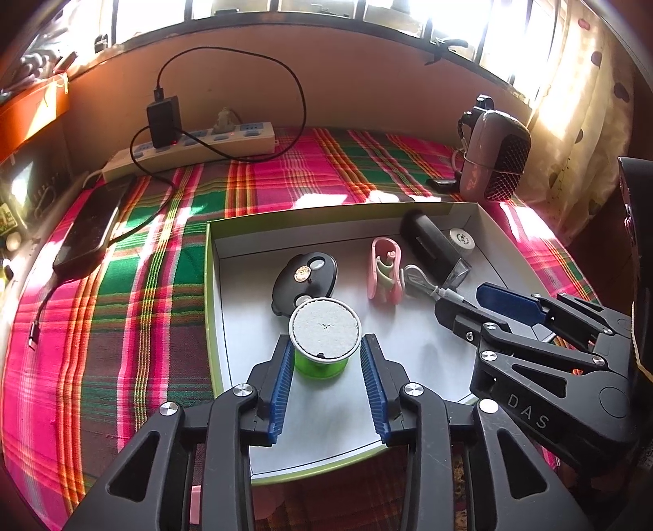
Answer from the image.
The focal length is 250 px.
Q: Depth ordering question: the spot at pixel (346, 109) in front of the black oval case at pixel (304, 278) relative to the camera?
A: No.
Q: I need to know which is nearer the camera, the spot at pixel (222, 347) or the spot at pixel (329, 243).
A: The spot at pixel (222, 347).
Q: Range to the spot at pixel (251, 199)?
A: 22.0 cm.
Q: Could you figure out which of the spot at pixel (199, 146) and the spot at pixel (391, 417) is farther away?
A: The spot at pixel (199, 146).
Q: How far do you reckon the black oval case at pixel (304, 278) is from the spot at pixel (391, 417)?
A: 9.4 cm.
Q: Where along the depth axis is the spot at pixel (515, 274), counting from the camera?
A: 18.0 cm.
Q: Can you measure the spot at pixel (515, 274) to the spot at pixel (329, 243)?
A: 17.0 cm.
